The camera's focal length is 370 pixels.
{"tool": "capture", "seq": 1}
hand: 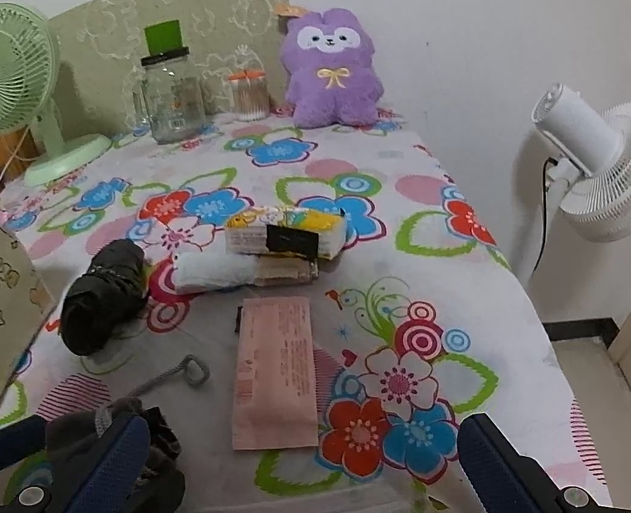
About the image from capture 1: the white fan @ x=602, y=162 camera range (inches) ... 18.6
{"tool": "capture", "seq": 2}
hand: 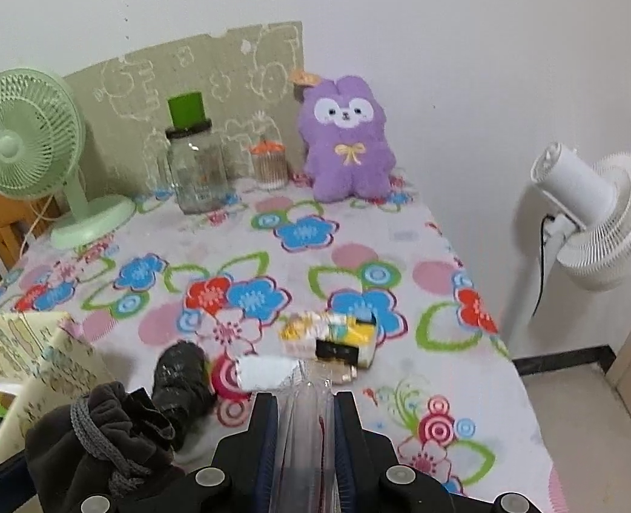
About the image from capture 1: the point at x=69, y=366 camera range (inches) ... 7.5
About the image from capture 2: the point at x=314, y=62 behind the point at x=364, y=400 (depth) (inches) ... 12.6
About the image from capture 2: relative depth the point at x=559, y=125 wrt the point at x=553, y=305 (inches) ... -11.8
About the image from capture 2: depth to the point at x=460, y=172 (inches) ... 27.7
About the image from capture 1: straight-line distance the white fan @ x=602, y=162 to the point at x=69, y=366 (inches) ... 28.8
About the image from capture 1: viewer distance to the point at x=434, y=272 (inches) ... 9.6
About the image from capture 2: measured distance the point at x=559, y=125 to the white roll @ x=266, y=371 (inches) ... 30.2
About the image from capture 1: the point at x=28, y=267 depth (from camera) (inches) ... 8.2
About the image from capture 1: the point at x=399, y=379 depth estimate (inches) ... 7.0
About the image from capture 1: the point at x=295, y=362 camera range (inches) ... 7.1
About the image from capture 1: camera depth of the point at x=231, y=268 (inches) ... 9.2
